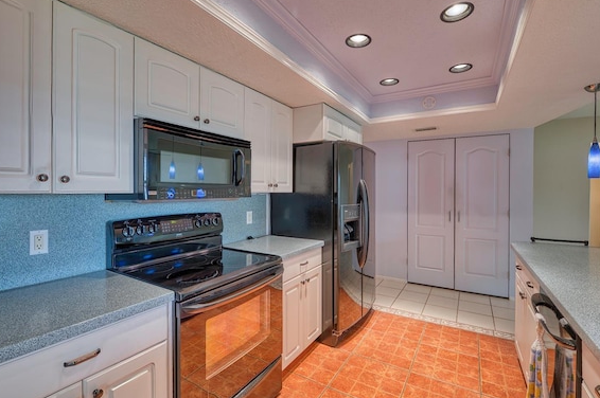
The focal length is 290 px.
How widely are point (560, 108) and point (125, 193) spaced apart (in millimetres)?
3545

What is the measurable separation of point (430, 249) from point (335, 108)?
2585 mm

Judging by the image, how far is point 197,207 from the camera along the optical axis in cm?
212

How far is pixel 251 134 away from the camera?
7.36ft

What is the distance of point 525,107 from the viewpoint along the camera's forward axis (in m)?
2.55

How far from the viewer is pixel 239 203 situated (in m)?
2.49

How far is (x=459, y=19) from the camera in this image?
170 cm

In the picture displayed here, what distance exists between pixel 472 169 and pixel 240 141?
127 inches

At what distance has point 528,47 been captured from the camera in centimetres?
148

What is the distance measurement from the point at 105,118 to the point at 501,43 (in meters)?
2.51

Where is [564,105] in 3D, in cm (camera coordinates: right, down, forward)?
(233, -83, 245)

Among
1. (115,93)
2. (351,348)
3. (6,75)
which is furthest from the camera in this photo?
(351,348)

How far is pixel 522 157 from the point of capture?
11.4 ft

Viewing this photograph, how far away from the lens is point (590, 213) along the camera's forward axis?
13.0 ft

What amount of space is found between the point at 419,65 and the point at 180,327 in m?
2.53

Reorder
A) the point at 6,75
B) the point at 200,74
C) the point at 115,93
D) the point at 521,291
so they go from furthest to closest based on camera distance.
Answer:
the point at 521,291, the point at 200,74, the point at 115,93, the point at 6,75

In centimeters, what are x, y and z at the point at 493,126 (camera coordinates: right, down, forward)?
(228, -86, 331)

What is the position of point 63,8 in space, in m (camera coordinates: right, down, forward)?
(-1.00, -0.81, 1.22)

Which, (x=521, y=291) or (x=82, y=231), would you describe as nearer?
(x=82, y=231)

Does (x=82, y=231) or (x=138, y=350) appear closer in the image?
(x=138, y=350)

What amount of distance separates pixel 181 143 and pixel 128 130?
27cm

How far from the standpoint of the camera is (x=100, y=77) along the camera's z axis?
1.35m

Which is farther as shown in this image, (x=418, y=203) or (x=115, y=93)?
(x=418, y=203)
